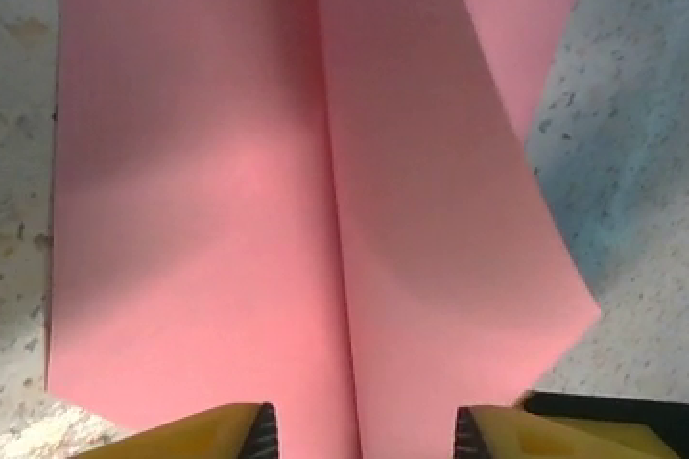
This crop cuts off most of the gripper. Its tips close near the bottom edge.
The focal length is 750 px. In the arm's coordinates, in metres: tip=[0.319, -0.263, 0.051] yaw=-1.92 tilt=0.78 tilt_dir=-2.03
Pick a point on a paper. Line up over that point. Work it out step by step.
Paper: pixel (317, 91)
Going straight down, the gripper lands at: (201, 300)
Gap right in the picture ≈ 0.024 m
Gap up in the picture ≈ 0.028 m
Picture right, in the arm's axes = (cos(yaw), sin(yaw)) = (cos(-1.92), sin(-1.92)) = (-0.342, -0.940)
Picture up, in the arm's axes = (-sin(yaw), cos(yaw)) = (0.940, -0.342)
Move = gap right · picture right + gap up · picture up = 0.024 · (-0.342, -0.940) + 0.028 · (0.940, -0.342) = (0.018, -0.032) m
Goal = tip + move = (0.319, -0.263) + (0.018, -0.032) = (0.337, -0.295) m
Length of the move = √(0.018² + (-0.032)²) = 0.037 m
Already lined up (within 0.02 m)? 0.037 ≥ 0.02, so no
